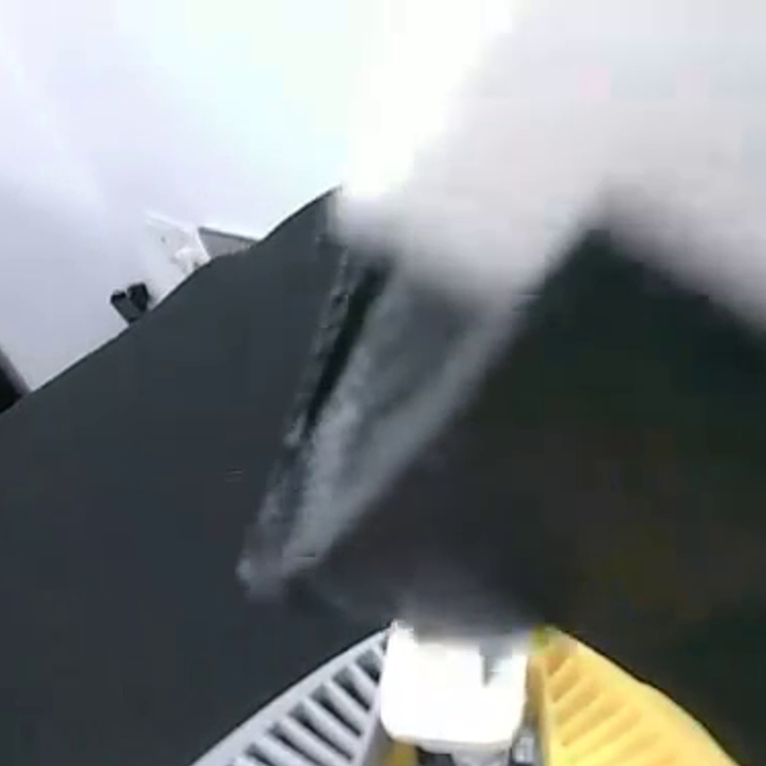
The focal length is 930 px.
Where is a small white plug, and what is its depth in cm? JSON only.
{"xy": [455, 709], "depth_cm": 10.6}
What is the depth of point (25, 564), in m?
0.380
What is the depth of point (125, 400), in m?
0.459
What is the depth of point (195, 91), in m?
1.191
